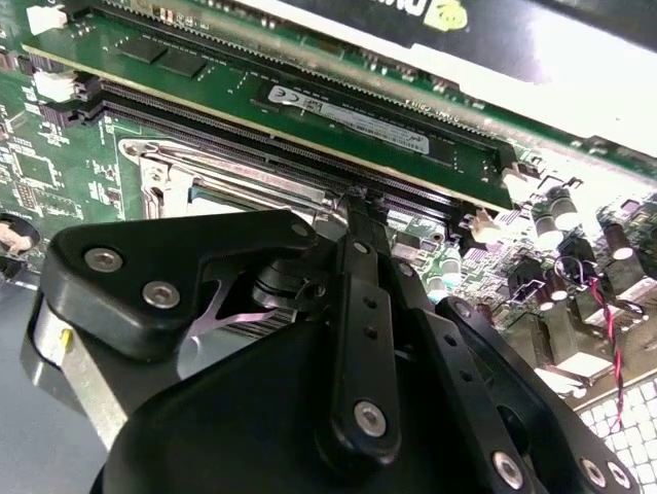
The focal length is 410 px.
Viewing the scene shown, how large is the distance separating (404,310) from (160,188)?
11.3 centimetres

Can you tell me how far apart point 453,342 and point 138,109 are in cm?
12.6

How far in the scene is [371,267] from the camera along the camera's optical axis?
0.113 m

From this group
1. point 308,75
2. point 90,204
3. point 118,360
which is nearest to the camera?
point 118,360

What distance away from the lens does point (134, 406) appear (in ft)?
0.209

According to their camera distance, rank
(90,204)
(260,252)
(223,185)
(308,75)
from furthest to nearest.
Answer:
(90,204)
(223,185)
(308,75)
(260,252)

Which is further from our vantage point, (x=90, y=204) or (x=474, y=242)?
(x=90, y=204)

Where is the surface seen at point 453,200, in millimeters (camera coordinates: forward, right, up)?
(145, 45, 17)

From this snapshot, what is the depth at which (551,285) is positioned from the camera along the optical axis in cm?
16.2

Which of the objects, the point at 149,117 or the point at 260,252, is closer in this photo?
the point at 260,252

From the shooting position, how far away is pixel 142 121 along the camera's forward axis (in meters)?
0.142

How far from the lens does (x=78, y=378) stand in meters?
0.071

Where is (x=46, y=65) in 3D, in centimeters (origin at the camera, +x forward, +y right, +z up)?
(11.9, -8.4, 5.4)

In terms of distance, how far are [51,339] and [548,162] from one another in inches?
5.68

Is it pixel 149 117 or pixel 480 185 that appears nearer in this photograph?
pixel 480 185

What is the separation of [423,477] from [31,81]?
0.569 feet

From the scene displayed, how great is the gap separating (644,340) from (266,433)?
0.524 feet

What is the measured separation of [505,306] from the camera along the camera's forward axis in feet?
0.614

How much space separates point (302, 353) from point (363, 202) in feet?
0.272

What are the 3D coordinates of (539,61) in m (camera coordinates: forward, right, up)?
(0.049, 0.026, 0.023)

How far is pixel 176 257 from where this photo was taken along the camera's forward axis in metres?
0.082

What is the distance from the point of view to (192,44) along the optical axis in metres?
0.119

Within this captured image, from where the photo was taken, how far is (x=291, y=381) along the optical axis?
71 millimetres
